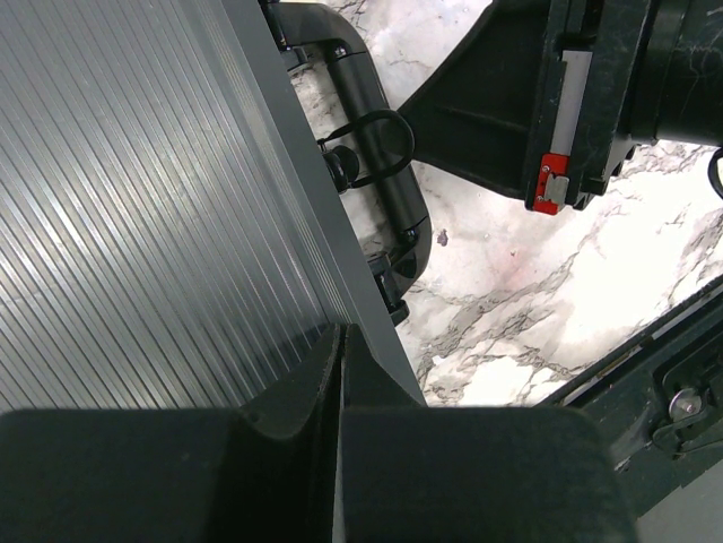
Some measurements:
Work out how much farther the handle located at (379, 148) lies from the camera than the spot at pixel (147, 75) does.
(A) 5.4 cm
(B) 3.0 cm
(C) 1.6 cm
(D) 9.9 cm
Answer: (D) 9.9 cm
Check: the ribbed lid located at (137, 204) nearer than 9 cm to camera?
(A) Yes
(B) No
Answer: (B) No
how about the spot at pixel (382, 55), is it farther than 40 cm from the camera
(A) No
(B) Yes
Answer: (A) No
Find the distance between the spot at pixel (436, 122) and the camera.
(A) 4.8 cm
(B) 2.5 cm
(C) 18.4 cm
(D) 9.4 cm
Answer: (C) 18.4 cm
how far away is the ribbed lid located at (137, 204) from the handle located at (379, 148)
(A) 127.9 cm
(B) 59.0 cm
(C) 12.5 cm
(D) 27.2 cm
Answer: (C) 12.5 cm
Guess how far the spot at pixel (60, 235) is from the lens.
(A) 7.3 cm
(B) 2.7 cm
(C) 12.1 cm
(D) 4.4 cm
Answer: (C) 12.1 cm
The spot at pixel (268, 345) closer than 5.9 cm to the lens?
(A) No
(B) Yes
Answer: (A) No
